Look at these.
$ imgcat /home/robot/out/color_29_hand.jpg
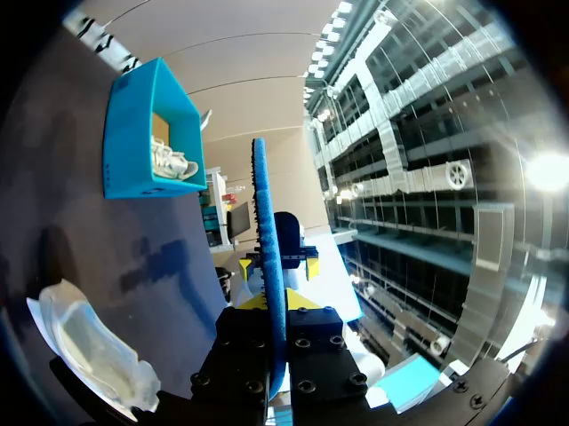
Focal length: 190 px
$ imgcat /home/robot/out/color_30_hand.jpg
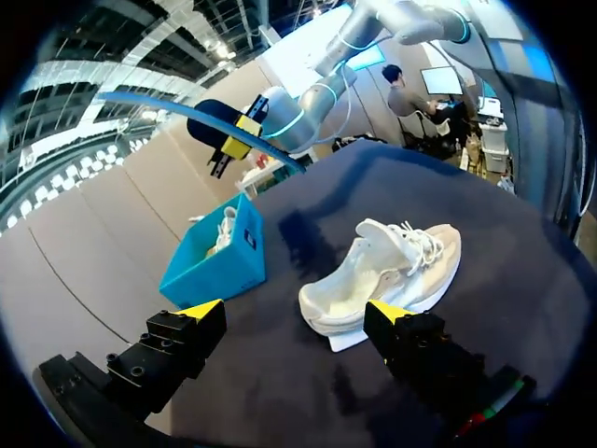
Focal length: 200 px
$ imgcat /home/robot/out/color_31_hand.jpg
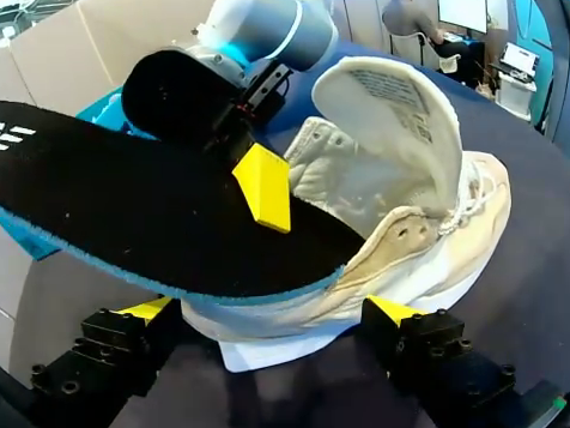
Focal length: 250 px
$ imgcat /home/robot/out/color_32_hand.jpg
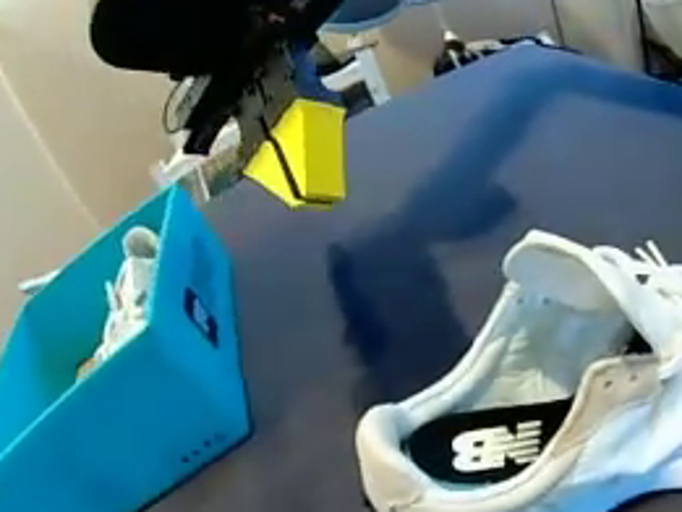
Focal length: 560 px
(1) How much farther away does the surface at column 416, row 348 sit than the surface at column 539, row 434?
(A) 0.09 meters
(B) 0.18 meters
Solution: B
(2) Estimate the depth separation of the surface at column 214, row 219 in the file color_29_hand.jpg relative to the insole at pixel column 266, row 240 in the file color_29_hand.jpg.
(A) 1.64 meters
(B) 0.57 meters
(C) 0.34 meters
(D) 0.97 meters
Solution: A
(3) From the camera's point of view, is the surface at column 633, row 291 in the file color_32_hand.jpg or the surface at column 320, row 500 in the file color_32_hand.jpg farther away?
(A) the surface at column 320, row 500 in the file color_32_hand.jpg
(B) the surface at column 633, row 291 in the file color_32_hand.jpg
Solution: A
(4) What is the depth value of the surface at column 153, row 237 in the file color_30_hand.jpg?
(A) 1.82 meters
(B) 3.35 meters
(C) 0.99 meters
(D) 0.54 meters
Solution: A
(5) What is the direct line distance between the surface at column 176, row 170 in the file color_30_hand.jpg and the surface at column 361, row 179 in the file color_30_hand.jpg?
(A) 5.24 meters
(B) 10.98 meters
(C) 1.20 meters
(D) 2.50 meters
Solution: D
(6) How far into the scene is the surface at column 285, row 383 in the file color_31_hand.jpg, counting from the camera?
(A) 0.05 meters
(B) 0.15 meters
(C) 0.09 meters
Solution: B
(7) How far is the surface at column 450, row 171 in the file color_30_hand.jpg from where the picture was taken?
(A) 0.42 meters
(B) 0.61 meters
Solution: A
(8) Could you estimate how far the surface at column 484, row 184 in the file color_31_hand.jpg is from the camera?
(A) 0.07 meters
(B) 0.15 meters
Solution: B
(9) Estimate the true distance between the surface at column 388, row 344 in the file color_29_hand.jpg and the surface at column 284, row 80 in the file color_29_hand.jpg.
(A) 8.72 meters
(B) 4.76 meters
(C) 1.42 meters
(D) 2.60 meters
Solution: A
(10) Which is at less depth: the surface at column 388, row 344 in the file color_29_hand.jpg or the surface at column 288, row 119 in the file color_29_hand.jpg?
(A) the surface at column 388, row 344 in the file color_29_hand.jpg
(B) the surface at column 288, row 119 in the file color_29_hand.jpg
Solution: B
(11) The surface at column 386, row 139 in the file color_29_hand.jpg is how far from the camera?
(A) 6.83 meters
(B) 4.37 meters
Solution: B
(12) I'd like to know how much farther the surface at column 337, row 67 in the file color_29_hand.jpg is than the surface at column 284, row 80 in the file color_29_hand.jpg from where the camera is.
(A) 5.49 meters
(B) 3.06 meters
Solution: B
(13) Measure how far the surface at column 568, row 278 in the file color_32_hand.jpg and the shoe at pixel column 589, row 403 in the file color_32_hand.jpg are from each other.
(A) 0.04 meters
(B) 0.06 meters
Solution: B
